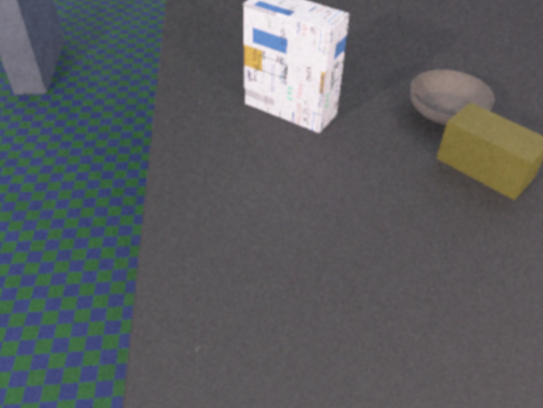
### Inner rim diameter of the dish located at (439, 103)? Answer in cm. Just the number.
9.5

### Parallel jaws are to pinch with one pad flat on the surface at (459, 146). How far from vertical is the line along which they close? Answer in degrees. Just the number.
90

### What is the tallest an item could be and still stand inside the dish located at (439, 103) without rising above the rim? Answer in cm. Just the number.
2.3

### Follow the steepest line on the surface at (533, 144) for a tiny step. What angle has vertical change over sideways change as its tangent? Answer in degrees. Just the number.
1

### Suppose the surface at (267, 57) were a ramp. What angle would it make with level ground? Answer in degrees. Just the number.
90

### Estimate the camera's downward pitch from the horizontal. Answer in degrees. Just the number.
46

